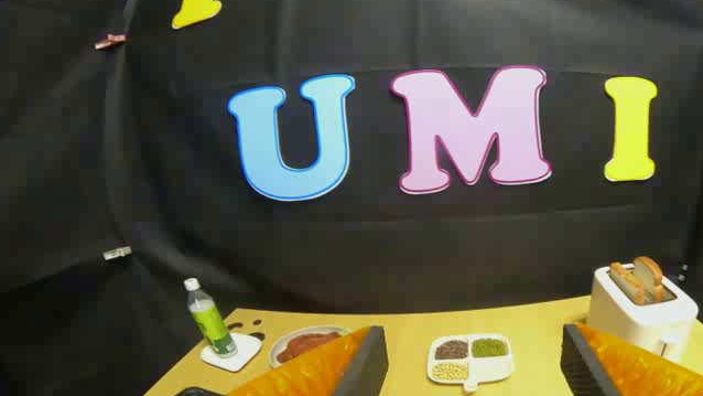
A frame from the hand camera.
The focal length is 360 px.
(1) How far is the point at [483, 60] from me, looking through this camera? I need it in mm. Format: JSON
Solution: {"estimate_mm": 700}
(2) Estimate, in the real 3D scene, the distance from the point at [180, 173] to the point at [552, 135]. I need it in mm. Format: JSON
Solution: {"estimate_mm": 963}
(3) Checking: how far is the point at [649, 212] from my camera right now? I need it in mm. Format: JSON
Solution: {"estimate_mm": 683}
(4) Who's closer to the camera, the point at [552, 135] or the point at [367, 277]? Format: JSON
Solution: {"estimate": "point at [552, 135]"}
(5) What distance is the point at [276, 70] from the camera at? I need it in mm. Format: JSON
Solution: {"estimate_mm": 809}
(6) Of the point at [180, 173] and the point at [453, 342], is the latter farther from the camera? Format: JSON
Solution: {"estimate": false}
(7) Next, the distance between the point at [453, 342] and the point at [649, 212]. I need it in mm. Format: JSON
Solution: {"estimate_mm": 627}
